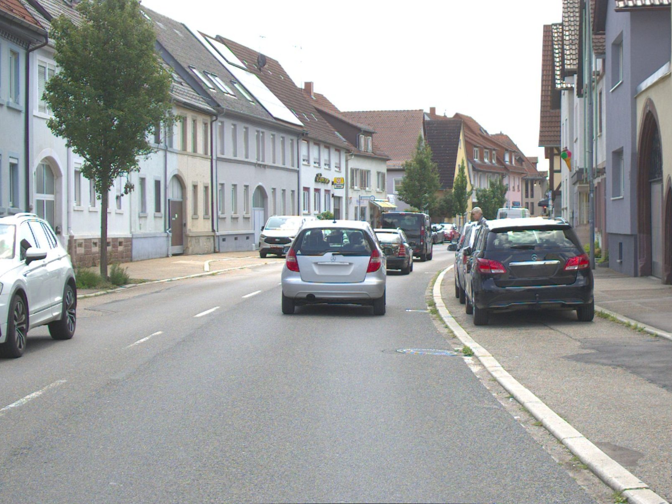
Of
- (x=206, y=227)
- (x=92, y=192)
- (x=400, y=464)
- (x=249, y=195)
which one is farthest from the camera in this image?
(x=249, y=195)

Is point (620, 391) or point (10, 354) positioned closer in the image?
point (620, 391)

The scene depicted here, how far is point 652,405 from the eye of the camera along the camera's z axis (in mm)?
11840

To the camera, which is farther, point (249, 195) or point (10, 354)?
point (249, 195)

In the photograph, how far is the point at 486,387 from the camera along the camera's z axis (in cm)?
1357

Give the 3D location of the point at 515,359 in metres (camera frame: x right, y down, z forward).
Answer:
(2.02, 1.20, 16.08)

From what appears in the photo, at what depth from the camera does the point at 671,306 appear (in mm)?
23040

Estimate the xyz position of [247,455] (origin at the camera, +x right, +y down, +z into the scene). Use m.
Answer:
(-0.59, 1.34, 9.53)

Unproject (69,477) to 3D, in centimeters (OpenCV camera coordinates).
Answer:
(-159, 134, 861)

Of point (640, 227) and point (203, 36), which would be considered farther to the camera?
point (203, 36)

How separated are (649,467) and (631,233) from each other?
29.4 meters

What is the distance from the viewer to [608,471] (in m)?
8.92

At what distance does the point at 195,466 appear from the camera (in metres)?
8.98

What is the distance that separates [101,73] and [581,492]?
30.2m

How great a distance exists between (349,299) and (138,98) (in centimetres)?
1574

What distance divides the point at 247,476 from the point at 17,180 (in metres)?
31.2

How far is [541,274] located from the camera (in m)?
20.4

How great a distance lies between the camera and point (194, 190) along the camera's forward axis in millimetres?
64179

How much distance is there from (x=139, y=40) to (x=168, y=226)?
21969mm

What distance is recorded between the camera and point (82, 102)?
124 feet

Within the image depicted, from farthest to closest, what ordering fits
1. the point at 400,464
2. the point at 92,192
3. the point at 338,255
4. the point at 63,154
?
the point at 92,192 > the point at 63,154 > the point at 338,255 > the point at 400,464

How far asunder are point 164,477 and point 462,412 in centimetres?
374

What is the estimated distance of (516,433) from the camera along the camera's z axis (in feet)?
35.3
